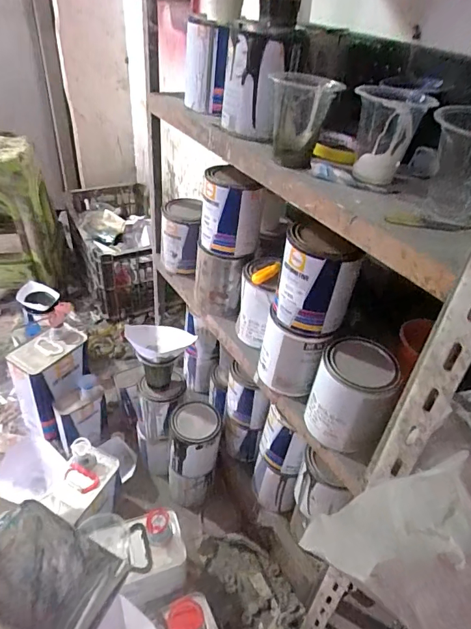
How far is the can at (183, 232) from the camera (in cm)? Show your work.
Opposite edges: (183, 198), (175, 274)
Physical size: about 16.6 cm
Size in pixels = sqrt((183 - 175)^2 + (274 - 198)^2) = 76 px
Focal length: about 440 px
Distance = focal length * physical size / size in pixels = 440 * 16.6 / 76 = 96.1 cm
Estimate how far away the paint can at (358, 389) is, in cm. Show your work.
Opposite edges: (371, 341), (334, 451)
Physical size: about 16.6 cm
Size in pixels = sqrt((371 - 334)^2 + (451 - 341)^2) = 116 px
Distance = focal length * physical size / size in pixels = 440 * 16.6 / 116 = 63.0 cm
